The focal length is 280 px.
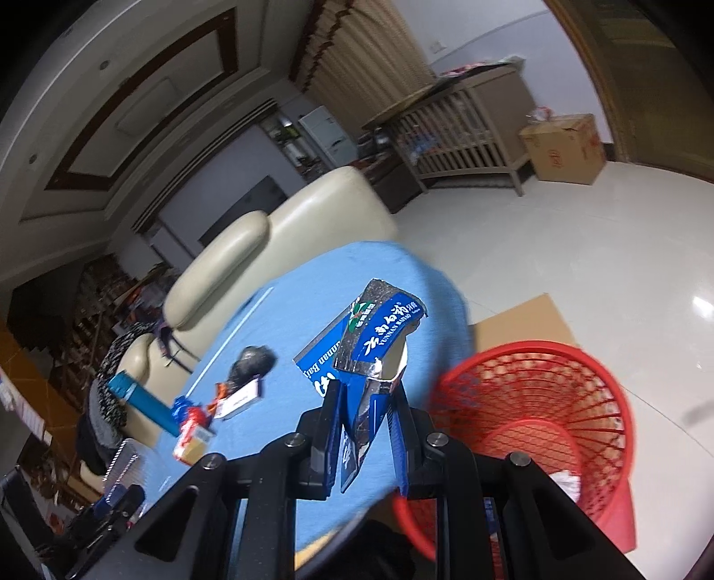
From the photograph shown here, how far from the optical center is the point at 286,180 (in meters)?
4.207

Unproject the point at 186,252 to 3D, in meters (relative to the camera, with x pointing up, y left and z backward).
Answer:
(1.090, 3.058, -4.029)

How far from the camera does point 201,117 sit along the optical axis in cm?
291.4

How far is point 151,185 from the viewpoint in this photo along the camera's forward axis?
127.70 inches

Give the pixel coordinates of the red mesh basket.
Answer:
(536, 402)

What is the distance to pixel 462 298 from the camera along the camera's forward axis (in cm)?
42.6

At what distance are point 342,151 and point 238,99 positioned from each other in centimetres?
208.7

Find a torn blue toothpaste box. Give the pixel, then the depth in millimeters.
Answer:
(371, 339), 111 millimeters

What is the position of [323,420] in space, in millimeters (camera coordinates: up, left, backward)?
(-36, 13, -88)

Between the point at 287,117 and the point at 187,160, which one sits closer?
the point at 187,160

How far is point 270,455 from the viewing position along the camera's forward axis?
0.068 metres

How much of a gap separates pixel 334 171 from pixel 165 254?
14.918 ft

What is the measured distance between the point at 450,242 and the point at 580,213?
2.766ft

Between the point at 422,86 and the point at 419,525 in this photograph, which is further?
the point at 422,86

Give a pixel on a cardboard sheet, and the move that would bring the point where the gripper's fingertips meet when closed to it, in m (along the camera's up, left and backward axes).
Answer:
(522, 321), offset (0.025, -0.278, -0.288)

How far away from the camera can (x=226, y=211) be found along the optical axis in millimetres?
4051

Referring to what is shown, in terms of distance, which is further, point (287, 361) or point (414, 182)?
point (414, 182)

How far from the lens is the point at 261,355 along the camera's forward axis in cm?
44.5

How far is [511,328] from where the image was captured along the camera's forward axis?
42.3cm

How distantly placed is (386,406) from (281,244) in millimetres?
864
